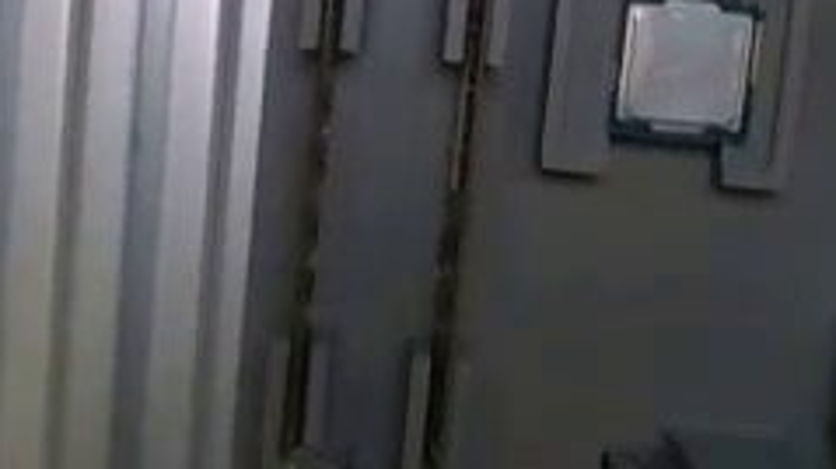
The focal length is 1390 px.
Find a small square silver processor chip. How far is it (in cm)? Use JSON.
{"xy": [683, 71], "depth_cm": 35.1}
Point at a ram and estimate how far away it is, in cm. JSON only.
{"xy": [452, 204], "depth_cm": 36.2}
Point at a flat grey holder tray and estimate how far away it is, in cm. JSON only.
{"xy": [655, 316], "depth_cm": 36.8}
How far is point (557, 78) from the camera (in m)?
0.353
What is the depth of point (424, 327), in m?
0.367
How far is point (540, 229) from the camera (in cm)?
36.5
